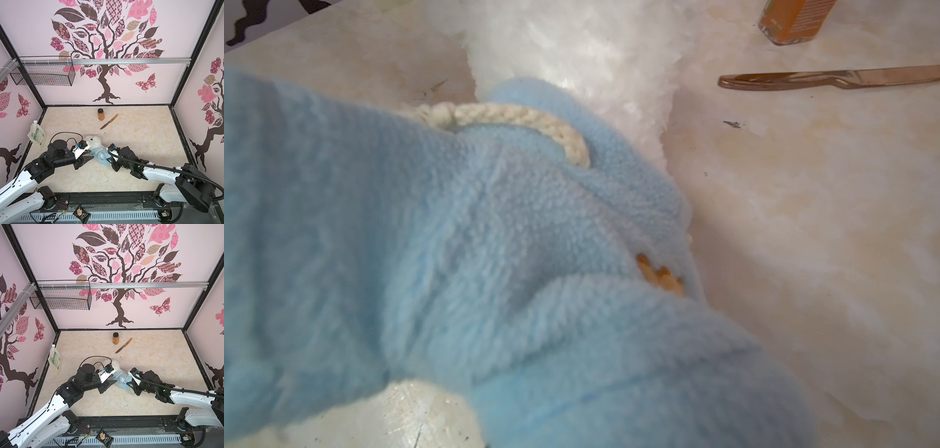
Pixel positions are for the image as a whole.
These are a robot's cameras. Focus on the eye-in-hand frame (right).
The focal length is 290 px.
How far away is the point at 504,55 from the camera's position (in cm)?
11.8

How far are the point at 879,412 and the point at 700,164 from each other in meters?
0.161

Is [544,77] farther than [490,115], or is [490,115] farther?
[544,77]

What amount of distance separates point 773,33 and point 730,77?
80mm

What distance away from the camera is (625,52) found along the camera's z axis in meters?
0.109

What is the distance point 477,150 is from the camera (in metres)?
0.058

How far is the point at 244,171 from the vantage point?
0.032 m

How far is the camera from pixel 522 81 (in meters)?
0.093

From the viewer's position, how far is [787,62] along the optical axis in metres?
0.298

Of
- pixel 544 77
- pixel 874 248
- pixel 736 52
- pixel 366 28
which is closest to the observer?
pixel 544 77

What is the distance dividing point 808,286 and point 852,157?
0.117 m

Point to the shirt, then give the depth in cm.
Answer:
(426, 250), 4.6 cm

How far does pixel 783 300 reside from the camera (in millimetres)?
195

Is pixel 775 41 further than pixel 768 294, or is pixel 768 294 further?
pixel 775 41

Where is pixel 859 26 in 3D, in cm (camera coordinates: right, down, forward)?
(28.2, -19.0, 32.2)

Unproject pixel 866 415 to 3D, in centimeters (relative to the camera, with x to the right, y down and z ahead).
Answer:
(14.3, 9.0, 17.0)

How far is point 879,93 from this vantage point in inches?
10.89

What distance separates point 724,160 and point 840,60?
0.172m
